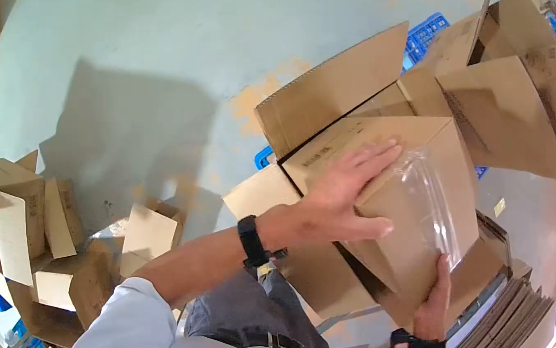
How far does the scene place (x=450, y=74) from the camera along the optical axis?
628mm

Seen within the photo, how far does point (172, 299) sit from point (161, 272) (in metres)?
0.04

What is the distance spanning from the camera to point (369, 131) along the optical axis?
42.1cm

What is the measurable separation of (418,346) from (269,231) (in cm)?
33.4

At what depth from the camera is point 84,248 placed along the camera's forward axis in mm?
1099

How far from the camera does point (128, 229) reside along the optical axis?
1031 millimetres

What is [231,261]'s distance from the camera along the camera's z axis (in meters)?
0.28

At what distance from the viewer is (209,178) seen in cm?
129.5

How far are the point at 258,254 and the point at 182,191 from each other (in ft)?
3.61

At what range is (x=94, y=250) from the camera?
3.675 ft

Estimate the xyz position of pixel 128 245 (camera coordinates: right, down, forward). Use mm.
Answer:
(-734, 333, 1042)

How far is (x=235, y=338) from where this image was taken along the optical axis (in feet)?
1.12

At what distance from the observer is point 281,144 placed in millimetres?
522

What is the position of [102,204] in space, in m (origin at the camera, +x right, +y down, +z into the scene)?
(-0.975, 0.151, 1.143)

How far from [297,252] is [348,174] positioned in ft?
1.37

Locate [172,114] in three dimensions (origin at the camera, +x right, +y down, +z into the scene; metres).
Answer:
(-0.507, -0.287, 1.111)

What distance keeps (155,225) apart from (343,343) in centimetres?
150.5
